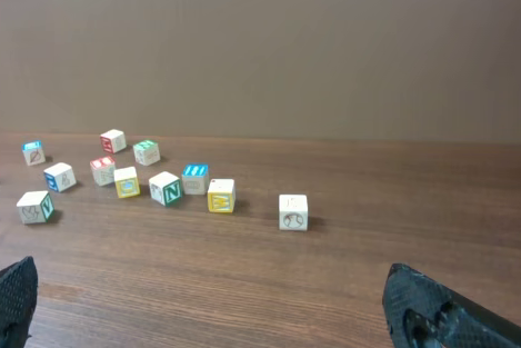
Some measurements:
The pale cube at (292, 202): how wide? Close to 3.0 centimeters.
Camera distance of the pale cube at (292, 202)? Estimated at 39.8 centimeters.
